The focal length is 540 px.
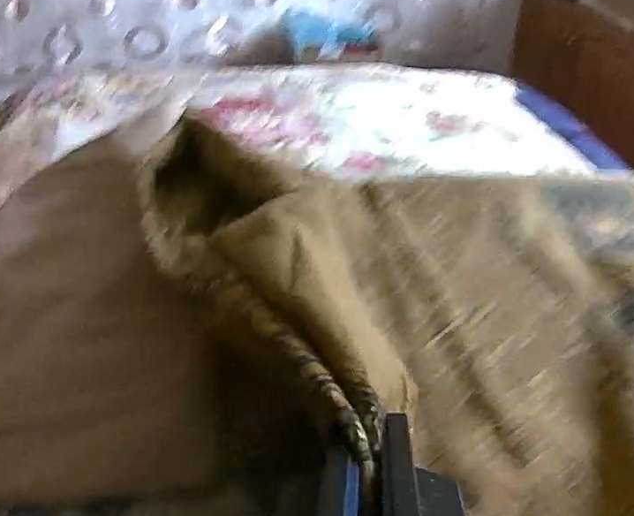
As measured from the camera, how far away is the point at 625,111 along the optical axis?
1619 mm

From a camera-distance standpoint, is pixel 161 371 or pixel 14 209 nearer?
pixel 161 371

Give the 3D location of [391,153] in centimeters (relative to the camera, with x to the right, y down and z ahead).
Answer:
(14.0, -20.1, 103.0)

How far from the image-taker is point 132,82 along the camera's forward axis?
4.155 ft

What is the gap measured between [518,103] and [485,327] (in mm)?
1269

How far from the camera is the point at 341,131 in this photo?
1.107 m

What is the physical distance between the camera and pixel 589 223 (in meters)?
0.348

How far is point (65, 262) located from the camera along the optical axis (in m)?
0.246

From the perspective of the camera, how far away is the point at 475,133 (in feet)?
3.771

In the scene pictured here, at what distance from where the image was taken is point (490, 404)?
8.69 inches

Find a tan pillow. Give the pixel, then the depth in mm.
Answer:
(68, 350), 208 mm

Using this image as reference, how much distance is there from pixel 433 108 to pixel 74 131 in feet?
2.660

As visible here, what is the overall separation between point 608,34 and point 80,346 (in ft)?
6.515

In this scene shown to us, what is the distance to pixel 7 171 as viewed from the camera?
82.3 cm

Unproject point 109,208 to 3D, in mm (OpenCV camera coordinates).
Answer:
(-109, -27, 273)

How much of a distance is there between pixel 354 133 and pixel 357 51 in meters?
0.869

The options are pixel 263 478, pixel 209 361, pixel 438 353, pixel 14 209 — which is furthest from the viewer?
pixel 14 209

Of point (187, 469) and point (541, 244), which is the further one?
point (541, 244)
